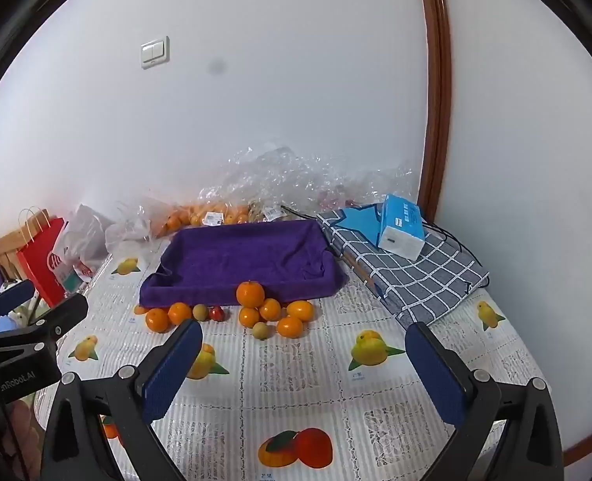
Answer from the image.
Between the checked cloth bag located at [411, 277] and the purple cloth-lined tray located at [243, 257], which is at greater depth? the purple cloth-lined tray
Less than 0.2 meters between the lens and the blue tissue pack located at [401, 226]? no
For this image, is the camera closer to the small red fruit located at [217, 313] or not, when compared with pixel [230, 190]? yes
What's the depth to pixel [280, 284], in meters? 0.374 meters
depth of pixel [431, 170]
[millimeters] 643 millimeters
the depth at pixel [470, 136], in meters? 0.476 meters
